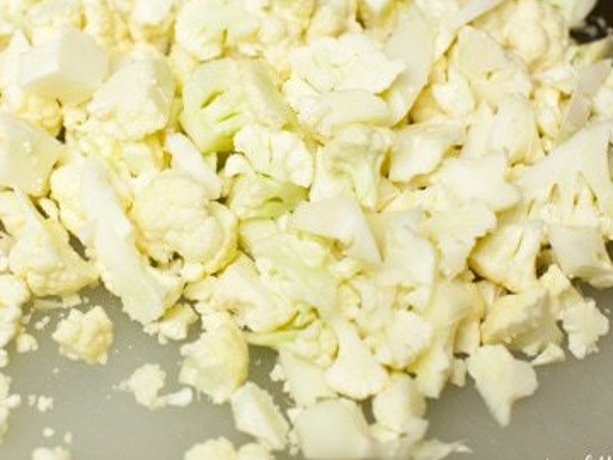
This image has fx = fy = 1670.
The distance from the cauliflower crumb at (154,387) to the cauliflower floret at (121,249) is 4.4 centimeters.
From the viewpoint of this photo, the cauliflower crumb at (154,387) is 52.4 centimeters away.
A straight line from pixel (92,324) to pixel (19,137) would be 6.6 centimeters long.
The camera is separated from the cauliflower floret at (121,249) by 52.9 centimeters.
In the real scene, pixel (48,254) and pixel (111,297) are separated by 3.3 centimeters, point to point.
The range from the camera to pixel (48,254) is 52.3 centimeters.
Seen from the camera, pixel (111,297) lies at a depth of 54.5 centimeters.
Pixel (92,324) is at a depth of 52.3 centimeters.
